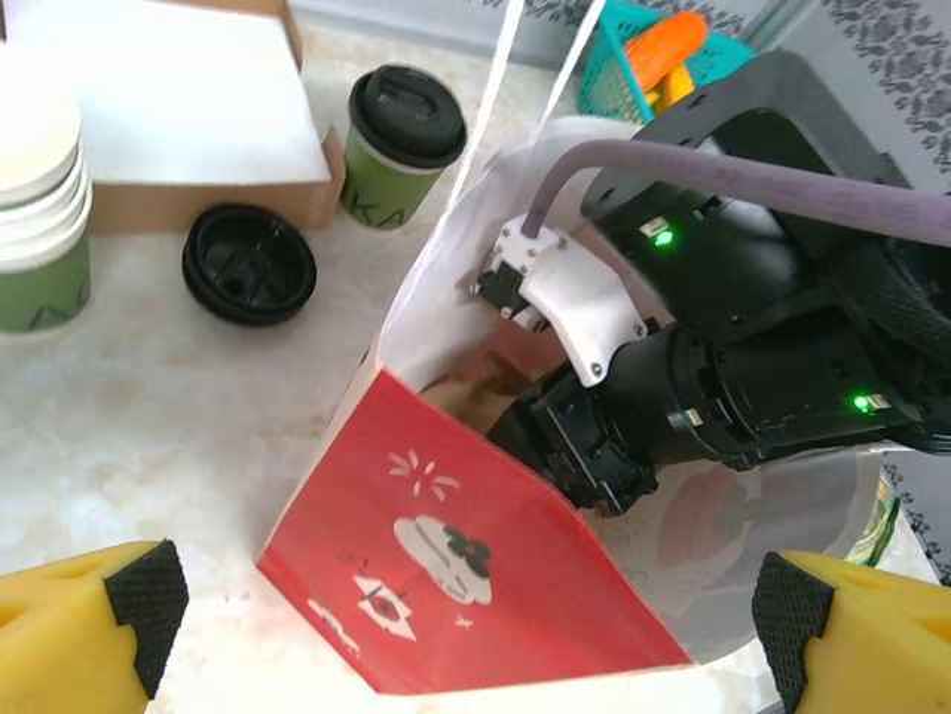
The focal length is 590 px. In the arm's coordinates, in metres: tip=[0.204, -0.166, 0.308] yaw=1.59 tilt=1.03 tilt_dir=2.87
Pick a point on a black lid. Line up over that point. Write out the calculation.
Black lid: pixel (248, 268)
Going straight down, the gripper lands at: (241, 652)
Offset right in the image: about -0.042 m
Offset up in the image: about 0.245 m
Image right, in the arm's axes = (cos(yaw), sin(yaw)) = (cos(1.59), sin(1.59)) = (-0.019, 1.000)
Image up, in the arm's axes = (-sin(yaw), cos(yaw)) = (-1.000, -0.019)
Move = offset right * image right + offset up * image up = -0.042 * (-0.019, 1.000) + 0.245 * (-1.000, -0.019) = (-0.244, -0.047) m
New position = tip + move = (0.204, -0.166) + (-0.244, -0.047) = (-0.040, -0.213) m
Distance to move = sqrt((-0.244)^2 + (-0.047)^2) = 0.248 m
Lined up before the move (within 0.02 m)? 0.248 >= 0.02, so no
